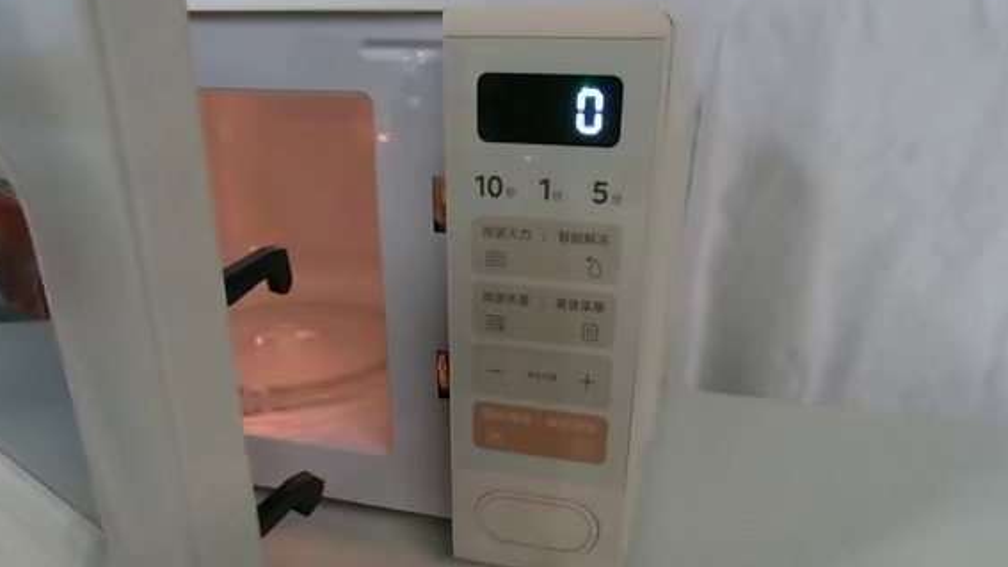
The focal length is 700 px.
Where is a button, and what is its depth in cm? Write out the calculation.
Position in the image: (536, 523)
Edges: (475, 511), (597, 531)
Size in pixels = √((597 − 475)² + (531 − 511)²) = 124 px
Real size ≈ 5.7 cm
Depth = focal length × real size ÷ size in pixels = 700 × 5.7 ÷ 124 = 32.2 cm
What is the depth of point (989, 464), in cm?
46.3
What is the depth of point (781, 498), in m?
0.420
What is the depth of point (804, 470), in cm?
45.1
